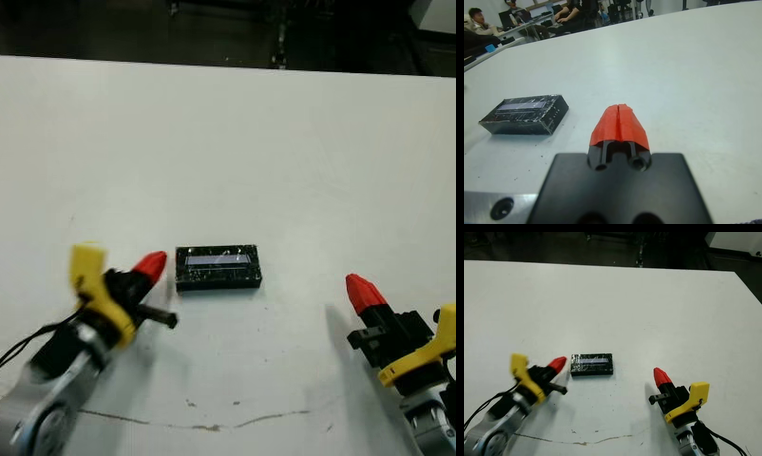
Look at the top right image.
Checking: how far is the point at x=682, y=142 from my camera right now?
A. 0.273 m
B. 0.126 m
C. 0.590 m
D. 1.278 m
B
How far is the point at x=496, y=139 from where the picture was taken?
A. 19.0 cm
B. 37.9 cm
A
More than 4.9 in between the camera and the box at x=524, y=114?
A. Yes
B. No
A
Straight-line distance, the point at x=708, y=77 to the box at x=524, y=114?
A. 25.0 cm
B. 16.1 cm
A
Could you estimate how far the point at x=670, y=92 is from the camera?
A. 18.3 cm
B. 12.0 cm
A
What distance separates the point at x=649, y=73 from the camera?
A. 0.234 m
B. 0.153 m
A
